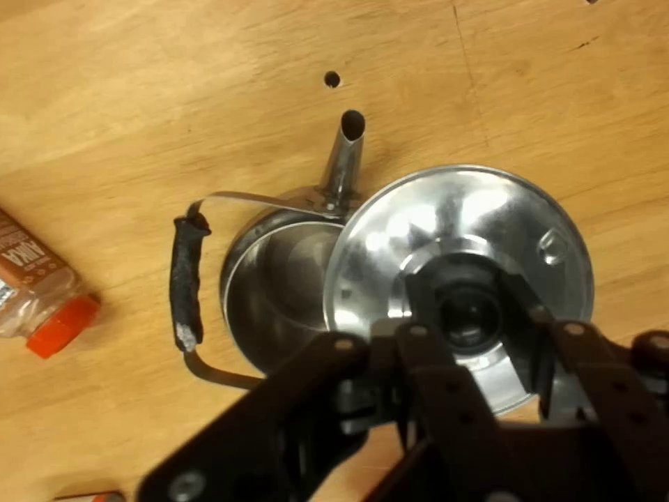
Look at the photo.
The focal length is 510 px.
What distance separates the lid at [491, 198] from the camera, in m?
0.164
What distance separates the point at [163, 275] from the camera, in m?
0.337
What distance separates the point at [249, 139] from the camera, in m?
0.310
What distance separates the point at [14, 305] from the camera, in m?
0.300
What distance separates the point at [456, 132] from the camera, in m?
0.302
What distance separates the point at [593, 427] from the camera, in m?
0.089
